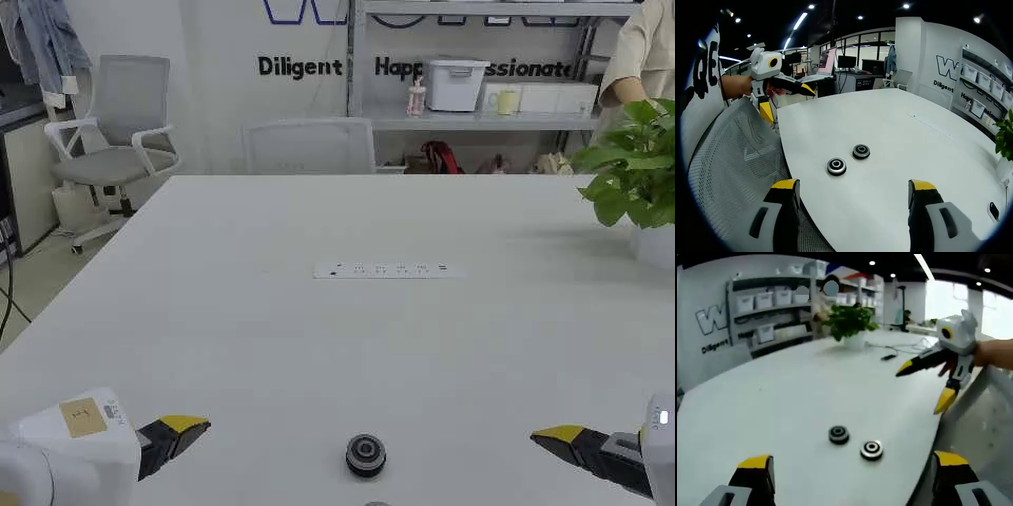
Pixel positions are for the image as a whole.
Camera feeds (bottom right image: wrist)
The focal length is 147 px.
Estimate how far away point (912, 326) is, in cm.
307.2
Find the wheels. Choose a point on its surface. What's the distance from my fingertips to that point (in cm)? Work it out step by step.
Where the fingertips would meet: pixel (854, 456), depth: about 11.6 cm
Wheels: pixel (839, 434), depth: about 28.9 cm
Forward = object depth - fingertip depth = 28.9 - 11.6 = 17.3 cm
Right of the fingertips: about -2.7 cm
Down from the fingertips: about 3.7 cm
Total distance = sqrt(forward^2 + right^2 + down^2) = sqrt(17.3^2 + (-2.7)^2 + 3.7^2) = 17.9 cm
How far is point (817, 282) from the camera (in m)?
2.255
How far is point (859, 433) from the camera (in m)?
0.316
